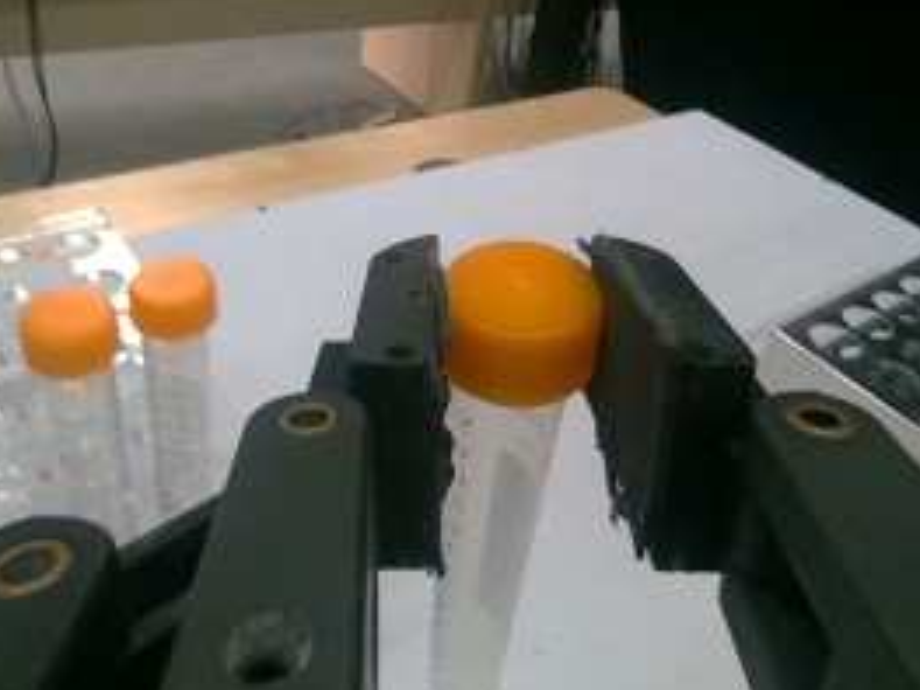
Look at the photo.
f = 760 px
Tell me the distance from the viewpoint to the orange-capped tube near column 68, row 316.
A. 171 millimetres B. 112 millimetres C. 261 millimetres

A. 171 millimetres

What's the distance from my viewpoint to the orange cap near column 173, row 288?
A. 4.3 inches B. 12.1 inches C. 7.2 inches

C. 7.2 inches

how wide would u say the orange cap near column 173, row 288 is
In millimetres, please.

19 millimetres

